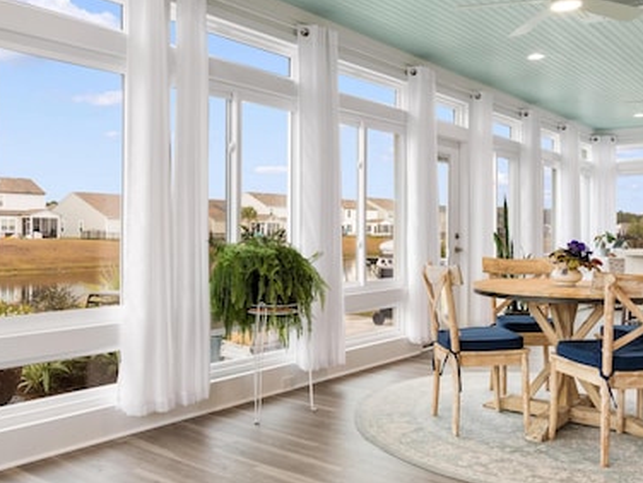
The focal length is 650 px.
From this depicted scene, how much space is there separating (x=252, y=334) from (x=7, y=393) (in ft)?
5.12

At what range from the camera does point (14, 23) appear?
3.53 metres

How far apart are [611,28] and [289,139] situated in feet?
9.99

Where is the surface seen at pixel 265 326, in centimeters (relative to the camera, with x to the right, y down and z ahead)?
(-37, 57, 439)

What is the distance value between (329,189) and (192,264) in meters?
1.55

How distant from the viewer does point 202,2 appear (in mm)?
4262

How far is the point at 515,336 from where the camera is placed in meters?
4.14

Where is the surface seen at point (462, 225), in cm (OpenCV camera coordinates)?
(168, -20, 776)

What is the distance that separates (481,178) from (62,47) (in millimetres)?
5237

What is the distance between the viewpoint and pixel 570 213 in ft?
32.4

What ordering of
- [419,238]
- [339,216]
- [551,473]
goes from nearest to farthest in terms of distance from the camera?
1. [551,473]
2. [339,216]
3. [419,238]

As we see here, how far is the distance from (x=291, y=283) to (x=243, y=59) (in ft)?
6.23

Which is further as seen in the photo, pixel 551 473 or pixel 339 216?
pixel 339 216

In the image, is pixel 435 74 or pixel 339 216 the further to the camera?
pixel 435 74

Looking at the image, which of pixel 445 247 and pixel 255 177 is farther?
pixel 445 247

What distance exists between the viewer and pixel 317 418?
4374mm

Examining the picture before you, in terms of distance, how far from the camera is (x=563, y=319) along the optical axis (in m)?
4.32

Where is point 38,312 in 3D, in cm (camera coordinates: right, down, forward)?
(-166, 41, 381)

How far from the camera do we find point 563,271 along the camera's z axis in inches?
177

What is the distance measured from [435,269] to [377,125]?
7.26 feet

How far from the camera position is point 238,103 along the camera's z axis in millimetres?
4943

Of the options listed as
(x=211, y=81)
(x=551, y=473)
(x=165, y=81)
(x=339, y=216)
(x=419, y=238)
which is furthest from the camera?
(x=419, y=238)

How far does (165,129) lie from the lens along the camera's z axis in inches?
157
